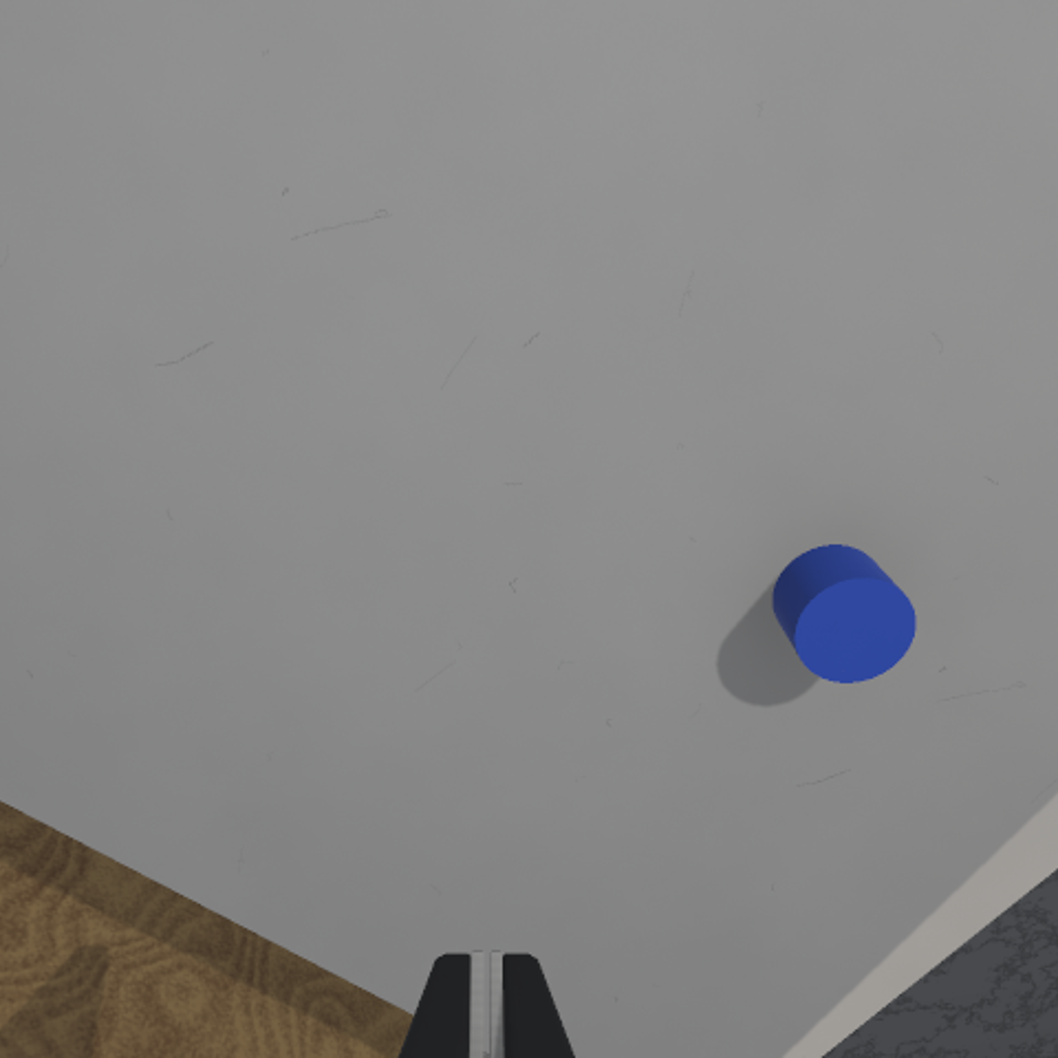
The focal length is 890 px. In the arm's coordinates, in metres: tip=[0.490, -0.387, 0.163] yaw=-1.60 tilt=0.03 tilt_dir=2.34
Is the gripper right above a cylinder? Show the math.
Cylinder: at (843, 613)
Where the gripper would land: (497, 530)
Offset right in the picture ≈ 0.086 m
Offset up in the picture ≈ -0.012 m
Picture right, in the arm's axes = (cos(yaw), sin(yaw)) = (cos(-1.60), sin(-1.60)) = (-0.029, -1.000)
Picture up, in the arm's axes = (-sin(yaw), cos(yaw)) = (1.000, -0.029)
Move = offset right * picture right + offset up * picture up = 0.086 * (-0.029, -1.000) + (-0.012) * (1.000, -0.029) = (-0.014, -0.086) m
Target = tip + move = (0.490, -0.387) + (-0.014, -0.086) = (0.476, -0.473) m
Length of the move = sqrt((-0.014)^2 + (-0.086)^2) = 0.087 m
Lined up (within 0.02 m)? 0.087 >= 0.02, so no
